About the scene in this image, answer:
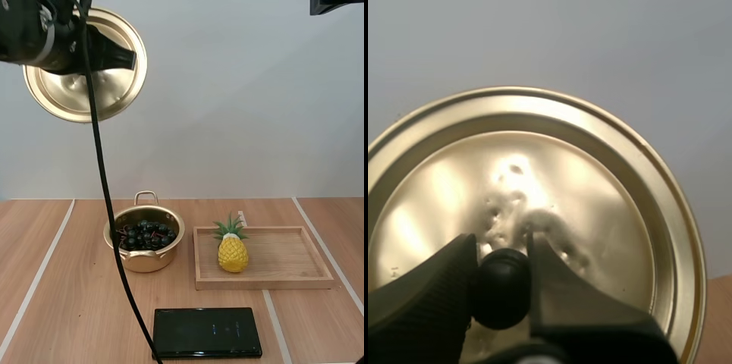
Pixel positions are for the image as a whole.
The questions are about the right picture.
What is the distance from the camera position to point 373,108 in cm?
30.8

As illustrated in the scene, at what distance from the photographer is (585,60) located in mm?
320

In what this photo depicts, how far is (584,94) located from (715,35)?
15.5cm

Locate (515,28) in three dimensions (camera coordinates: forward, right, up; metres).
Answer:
(0.291, -0.035, 0.154)

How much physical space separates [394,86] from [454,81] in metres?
0.063

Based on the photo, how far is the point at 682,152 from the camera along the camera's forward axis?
1.325 feet

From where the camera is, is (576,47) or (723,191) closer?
(576,47)

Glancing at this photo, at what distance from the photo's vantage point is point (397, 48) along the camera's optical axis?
0.282m

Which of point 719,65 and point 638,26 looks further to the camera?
point 719,65

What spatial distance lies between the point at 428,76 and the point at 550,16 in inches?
5.46

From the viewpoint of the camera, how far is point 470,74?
307mm

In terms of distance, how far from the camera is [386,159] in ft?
0.454

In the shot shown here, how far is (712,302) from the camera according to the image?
518mm

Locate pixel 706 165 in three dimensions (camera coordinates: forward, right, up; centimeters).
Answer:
(42.0, 21.7, 2.4)

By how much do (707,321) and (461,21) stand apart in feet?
1.830

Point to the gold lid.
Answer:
(517,174)

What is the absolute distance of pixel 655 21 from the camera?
0.310 meters

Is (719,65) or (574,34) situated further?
(719,65)
